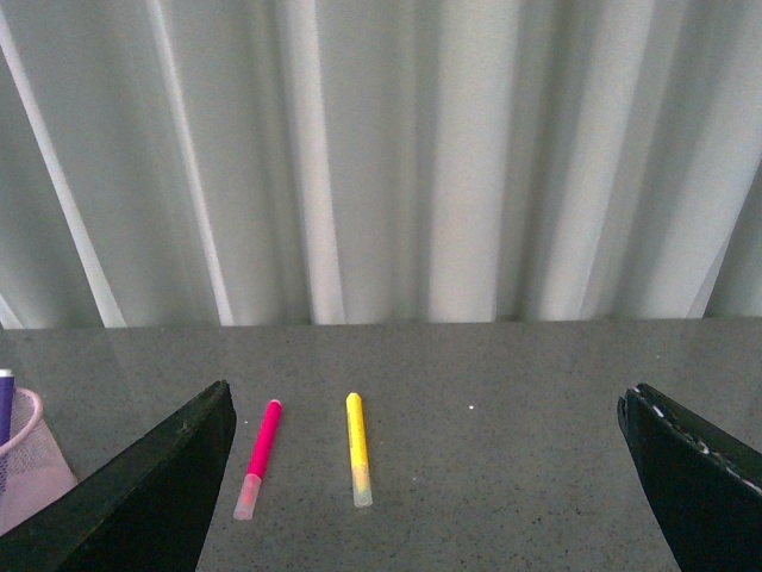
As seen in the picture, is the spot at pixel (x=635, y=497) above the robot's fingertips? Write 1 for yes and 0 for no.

0.

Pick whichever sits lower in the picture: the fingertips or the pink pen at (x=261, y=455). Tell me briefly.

The pink pen at (x=261, y=455) is lower in the picture.

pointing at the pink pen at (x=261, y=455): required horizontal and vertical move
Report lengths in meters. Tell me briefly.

0.122 m to the left and 0.285 m down should do it.

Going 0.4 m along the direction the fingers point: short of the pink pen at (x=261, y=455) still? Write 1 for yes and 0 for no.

0

